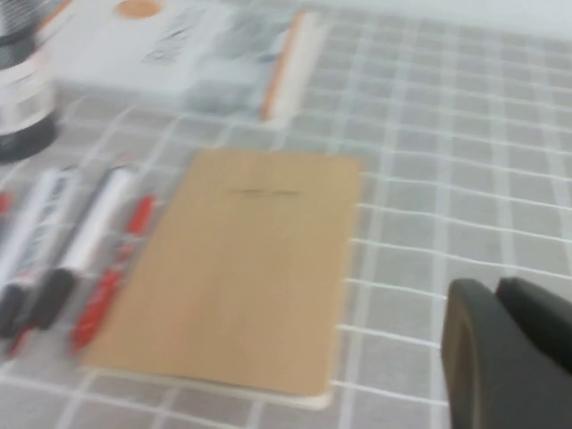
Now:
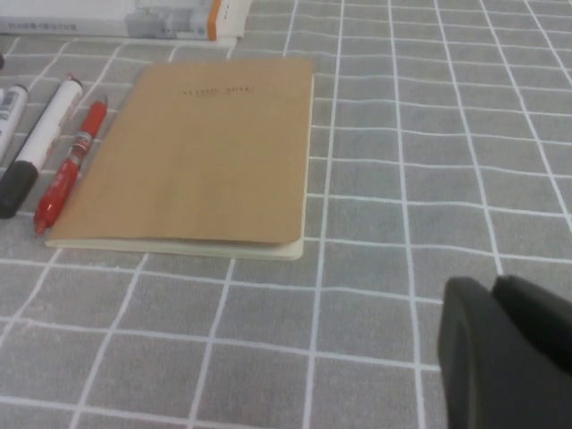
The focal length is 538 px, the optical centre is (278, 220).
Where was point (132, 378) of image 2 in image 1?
out of view
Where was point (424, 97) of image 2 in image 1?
[470, 213]
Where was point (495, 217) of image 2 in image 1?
hidden
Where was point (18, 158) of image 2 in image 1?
[64, 261]
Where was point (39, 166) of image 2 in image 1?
[80, 271]
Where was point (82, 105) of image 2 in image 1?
[131, 194]
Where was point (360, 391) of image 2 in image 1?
out of view
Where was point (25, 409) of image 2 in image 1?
out of view
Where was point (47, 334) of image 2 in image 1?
out of view
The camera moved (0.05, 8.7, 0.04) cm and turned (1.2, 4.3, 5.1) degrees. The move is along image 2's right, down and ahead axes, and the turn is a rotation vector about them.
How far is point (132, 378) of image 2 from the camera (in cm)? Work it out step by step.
In image 1: out of view, so can't triangulate
Depth: about 24.1 cm
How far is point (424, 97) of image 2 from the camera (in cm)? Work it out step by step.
In image 1: (470, 213)
Lens distortion: small
Without the rotation = (470, 213) rotated by (-1.2, -4.3, -5.1) degrees = (425, 209)
Shift in y = 209 - 97 = 112 px
Pixels from centre = 209 - 220 = -11 px
Depth = (focal length * move down - pixels from centre * move ahead) / shift = (538 * 8.7 - (-11) * 0.04) / 112 = (4680.6 - (-0.44)) / 112 = 4681.04 / 112 = 41.8 cm
